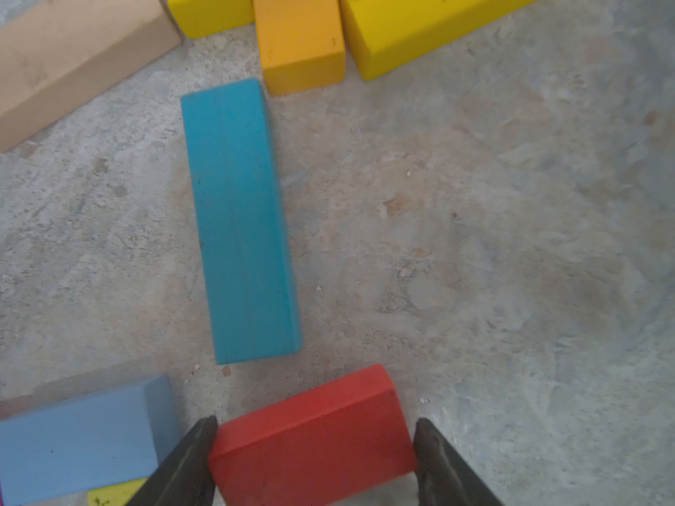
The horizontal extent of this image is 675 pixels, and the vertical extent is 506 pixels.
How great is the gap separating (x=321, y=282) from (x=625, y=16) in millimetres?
142

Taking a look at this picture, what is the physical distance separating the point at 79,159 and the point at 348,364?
0.135m

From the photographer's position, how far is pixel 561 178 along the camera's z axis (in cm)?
11.2

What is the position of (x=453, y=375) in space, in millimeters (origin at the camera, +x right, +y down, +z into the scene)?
(41, 42, 106)

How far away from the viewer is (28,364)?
104mm

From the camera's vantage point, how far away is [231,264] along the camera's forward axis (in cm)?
9.4

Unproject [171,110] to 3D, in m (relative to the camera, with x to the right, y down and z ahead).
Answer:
(-0.068, -0.054, 0.113)

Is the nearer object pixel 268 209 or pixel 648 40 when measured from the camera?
pixel 268 209

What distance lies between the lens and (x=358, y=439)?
0.264 feet

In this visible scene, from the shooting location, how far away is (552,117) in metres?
0.114

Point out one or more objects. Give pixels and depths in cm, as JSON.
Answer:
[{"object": "light-blue block", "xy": [81, 437], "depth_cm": 8.8}]

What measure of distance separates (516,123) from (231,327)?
123mm

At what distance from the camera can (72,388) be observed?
103 mm

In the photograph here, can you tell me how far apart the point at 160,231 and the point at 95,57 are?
0.063 m

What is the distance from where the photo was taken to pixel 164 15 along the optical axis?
0.336 feet

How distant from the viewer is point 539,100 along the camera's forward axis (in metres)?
0.115
